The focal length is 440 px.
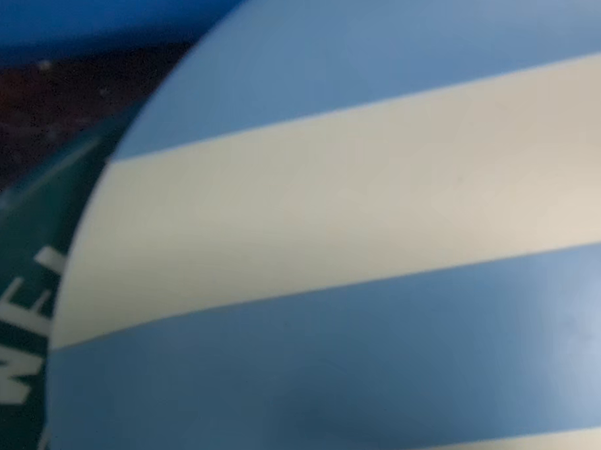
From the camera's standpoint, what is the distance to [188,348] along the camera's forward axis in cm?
9.0

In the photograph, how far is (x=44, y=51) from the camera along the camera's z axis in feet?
0.392

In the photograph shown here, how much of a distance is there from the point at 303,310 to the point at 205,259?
20 mm

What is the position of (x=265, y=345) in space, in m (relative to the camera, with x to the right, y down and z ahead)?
(-0.006, 0.022, 0.087)

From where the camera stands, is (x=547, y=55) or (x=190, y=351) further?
(x=190, y=351)

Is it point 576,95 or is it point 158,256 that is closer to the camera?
point 576,95

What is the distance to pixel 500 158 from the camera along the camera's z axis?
0.074 metres

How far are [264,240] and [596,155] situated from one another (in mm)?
60

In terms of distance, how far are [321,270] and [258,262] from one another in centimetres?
1.2

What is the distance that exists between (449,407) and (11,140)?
0.114 metres

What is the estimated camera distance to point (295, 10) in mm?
79

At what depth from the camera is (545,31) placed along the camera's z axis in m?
0.070

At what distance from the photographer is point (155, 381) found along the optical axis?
0.092 meters

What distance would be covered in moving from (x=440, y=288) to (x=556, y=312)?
0.022 m

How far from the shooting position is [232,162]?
85mm

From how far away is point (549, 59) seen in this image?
0.230ft

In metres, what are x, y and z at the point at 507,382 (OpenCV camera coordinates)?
(0.040, 0.028, 0.077)

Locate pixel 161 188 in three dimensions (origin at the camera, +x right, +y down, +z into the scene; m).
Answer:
(-0.024, -0.005, 0.090)

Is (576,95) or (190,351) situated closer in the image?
(576,95)

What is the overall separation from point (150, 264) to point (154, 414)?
0.028 m

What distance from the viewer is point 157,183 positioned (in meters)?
0.090
